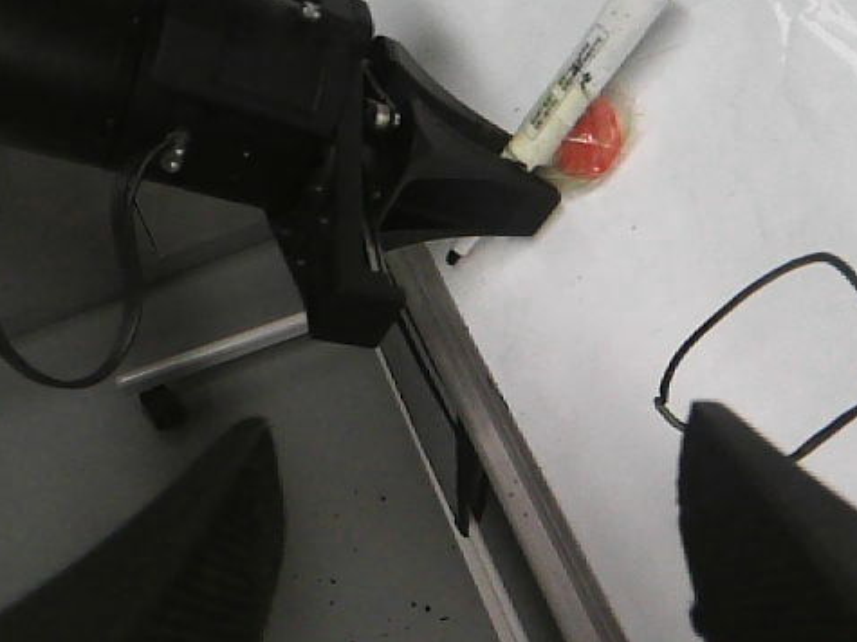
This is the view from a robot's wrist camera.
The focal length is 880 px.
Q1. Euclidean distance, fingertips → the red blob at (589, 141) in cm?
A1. 18.8cm.

